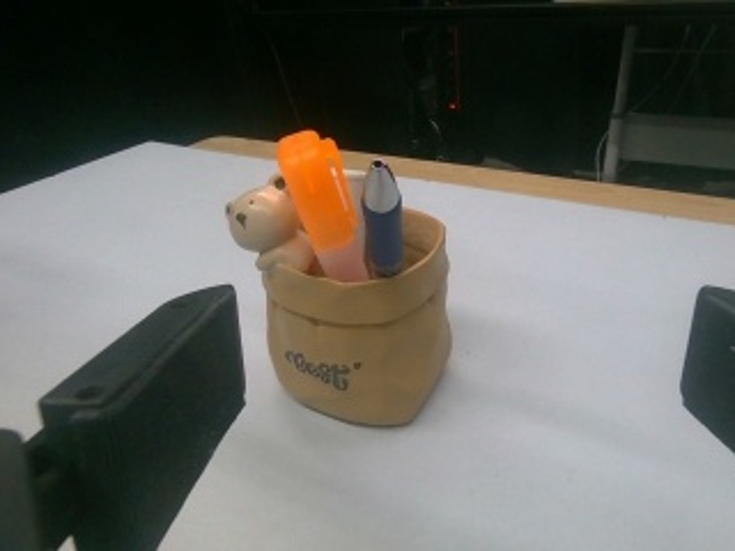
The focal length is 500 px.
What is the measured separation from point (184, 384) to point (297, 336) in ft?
0.426

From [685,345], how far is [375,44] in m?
1.427

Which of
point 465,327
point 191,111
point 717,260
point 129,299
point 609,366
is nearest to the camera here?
point 609,366

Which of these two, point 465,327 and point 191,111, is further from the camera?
point 191,111

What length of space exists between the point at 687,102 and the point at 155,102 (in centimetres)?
167.1

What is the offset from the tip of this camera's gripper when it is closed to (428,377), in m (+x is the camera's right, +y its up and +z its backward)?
(0.009, -0.038, -0.104)

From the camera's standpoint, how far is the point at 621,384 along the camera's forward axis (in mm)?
223

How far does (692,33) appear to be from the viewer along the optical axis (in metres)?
1.508

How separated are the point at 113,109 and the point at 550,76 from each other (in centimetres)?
132.0

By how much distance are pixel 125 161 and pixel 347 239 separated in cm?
50.7

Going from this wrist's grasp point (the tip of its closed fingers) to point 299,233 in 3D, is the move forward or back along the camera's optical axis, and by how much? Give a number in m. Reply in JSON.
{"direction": "forward", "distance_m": 0.089}

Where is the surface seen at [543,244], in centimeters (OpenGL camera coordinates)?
(12.2, 2.1, -33.8)

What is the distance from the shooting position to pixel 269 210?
0.189 m

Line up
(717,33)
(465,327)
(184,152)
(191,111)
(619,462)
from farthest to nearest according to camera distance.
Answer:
1. (717,33)
2. (191,111)
3. (184,152)
4. (465,327)
5. (619,462)

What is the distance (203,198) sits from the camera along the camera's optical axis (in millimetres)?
480

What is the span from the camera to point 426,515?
18.3 centimetres

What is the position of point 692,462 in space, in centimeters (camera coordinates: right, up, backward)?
(12.7, -7.3, -18.4)

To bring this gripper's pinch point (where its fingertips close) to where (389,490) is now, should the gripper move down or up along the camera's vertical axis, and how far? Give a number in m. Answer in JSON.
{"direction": "down", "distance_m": 0.077}

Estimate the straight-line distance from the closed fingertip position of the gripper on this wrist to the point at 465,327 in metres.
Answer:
0.167

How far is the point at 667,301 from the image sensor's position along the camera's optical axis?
269 mm

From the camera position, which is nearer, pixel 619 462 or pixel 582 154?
pixel 619 462

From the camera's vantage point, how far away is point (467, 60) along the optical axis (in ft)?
6.373

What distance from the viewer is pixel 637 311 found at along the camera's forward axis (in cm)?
26.6

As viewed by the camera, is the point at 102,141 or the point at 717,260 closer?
the point at 717,260

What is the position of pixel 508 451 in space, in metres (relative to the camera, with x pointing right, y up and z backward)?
(0.058, -0.072, -0.201)

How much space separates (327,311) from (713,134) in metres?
1.687

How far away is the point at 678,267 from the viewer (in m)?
0.296
